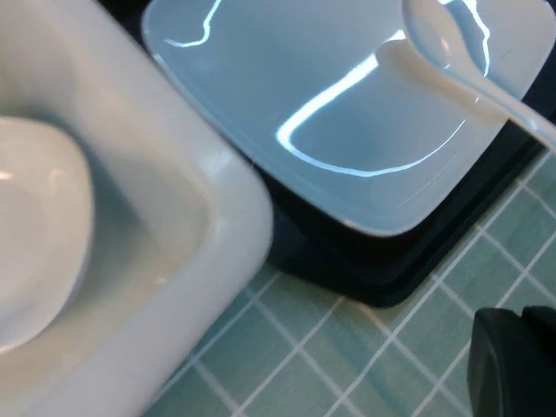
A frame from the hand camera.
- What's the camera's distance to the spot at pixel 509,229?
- 0.355 m
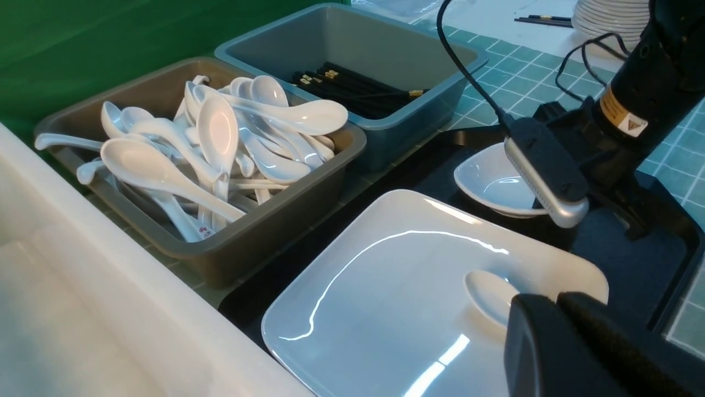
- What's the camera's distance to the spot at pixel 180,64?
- 0.627 m
